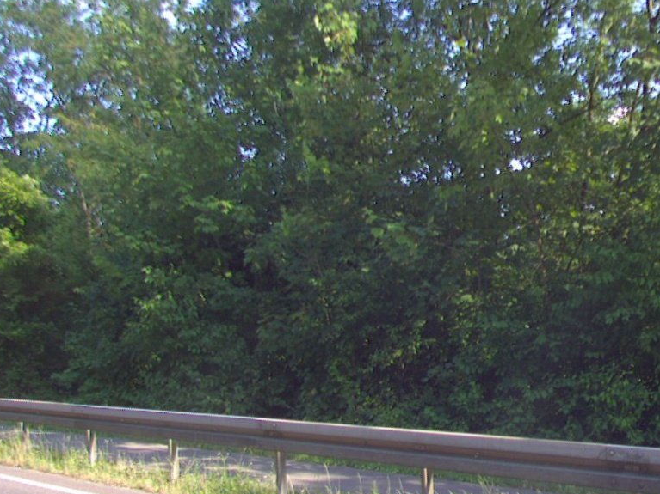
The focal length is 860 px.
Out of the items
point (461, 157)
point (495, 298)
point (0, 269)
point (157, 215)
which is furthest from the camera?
point (0, 269)

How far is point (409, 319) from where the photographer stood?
12725 millimetres

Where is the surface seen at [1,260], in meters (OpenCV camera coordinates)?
(-8.25, 0.42, 23.24)

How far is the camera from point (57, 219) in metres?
24.3

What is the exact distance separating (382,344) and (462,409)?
2.12m

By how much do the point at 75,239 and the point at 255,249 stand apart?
7.38 metres

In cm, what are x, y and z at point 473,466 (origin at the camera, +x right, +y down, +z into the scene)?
(112, 166, 648)

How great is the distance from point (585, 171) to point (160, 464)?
700cm

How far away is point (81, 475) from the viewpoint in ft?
34.8

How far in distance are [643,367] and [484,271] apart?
2.79 metres

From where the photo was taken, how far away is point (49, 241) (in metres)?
22.9

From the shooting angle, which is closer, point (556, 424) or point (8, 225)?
point (556, 424)

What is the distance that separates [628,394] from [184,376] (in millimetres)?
9154

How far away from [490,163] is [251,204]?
7.18m

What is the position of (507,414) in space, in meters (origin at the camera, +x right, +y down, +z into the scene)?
(2.26, 2.07, 10.65)

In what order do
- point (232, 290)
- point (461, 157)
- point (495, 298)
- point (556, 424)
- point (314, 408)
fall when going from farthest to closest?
1. point (232, 290)
2. point (314, 408)
3. point (461, 157)
4. point (495, 298)
5. point (556, 424)

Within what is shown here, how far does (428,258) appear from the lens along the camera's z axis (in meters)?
11.6

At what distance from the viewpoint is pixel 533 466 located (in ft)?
19.9

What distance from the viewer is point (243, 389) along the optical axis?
14.3m

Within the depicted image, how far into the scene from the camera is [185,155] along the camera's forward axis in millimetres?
15354

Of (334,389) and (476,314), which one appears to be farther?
(334,389)

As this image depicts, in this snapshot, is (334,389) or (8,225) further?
(8,225)

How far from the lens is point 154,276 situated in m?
18.5
